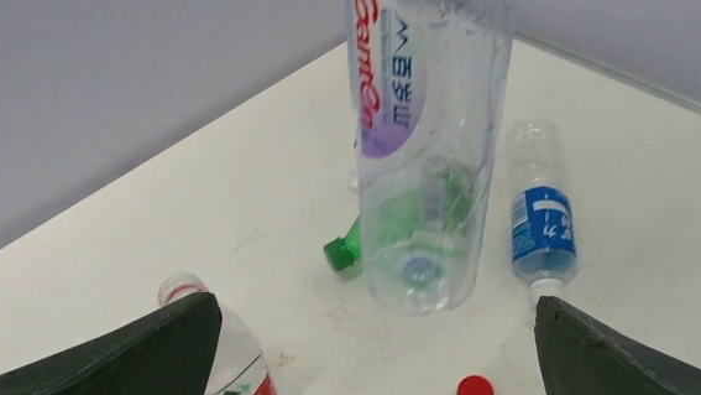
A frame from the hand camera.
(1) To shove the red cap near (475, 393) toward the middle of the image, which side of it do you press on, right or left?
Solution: right
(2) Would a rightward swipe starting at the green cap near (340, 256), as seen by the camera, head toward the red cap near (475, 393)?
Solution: yes
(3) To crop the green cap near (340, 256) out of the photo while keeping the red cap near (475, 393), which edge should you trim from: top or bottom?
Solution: top
